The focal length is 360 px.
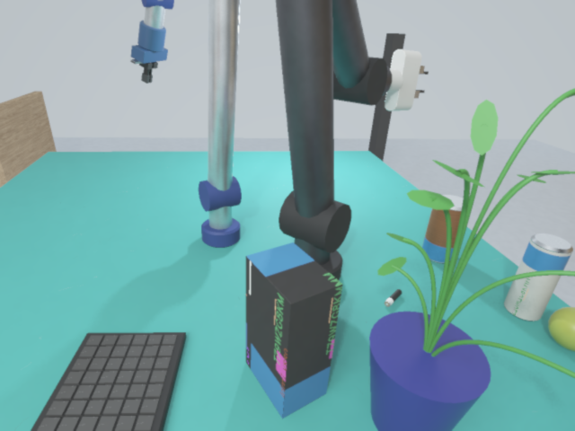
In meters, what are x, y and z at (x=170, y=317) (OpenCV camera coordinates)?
(-0.174, 0.151, 0.535)

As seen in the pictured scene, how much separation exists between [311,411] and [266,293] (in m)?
0.159

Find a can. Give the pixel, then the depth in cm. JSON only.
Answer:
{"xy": [540, 288], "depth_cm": 53.7}

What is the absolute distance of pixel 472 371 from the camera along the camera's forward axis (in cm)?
34.6

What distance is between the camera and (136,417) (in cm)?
38.0

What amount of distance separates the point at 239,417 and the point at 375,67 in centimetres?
59.1

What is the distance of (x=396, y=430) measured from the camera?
14.39 inches

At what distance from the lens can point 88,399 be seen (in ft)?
1.299

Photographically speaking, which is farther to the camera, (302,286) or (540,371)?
(540,371)

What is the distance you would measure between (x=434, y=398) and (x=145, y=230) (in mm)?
629

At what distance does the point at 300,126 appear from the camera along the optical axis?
477mm

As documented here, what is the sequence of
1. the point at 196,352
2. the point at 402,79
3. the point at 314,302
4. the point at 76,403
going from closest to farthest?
the point at 314,302 < the point at 76,403 < the point at 196,352 < the point at 402,79

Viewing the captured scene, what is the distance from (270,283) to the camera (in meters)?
0.356

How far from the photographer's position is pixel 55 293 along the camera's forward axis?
569 millimetres

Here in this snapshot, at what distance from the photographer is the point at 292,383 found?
15.13 inches

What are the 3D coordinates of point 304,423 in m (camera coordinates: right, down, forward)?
(0.018, 0.230, 0.400)

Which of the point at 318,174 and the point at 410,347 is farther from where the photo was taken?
the point at 318,174

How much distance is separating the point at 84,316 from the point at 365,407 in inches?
16.07

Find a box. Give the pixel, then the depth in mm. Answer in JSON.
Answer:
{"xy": [290, 325], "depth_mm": 341}
